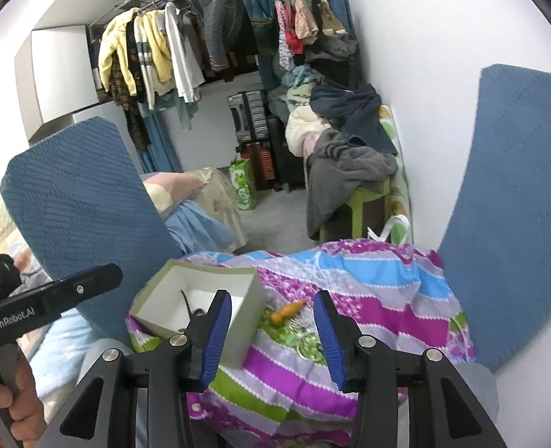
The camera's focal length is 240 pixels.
The depth of the surface at (308, 217) is one thousand one hundred fifty-six millimetres.
Relative to the camera, the surface at (241, 43) sits at a depth of one thousand one hundred fifty-eight millimetres.
Depth comparison of the surface at (434, 215) and the surface at (188, 112): the farther is the surface at (188, 112).
The depth of the surface at (189, 48) is one thousand one hundred seventy-one millimetres.
The surface at (236, 410) has a depth from the camera of three hundred twenty-seven millimetres.
Relative to the camera, the surface at (432, 223) sits at a depth of six hundred seventy-nine millimetres.
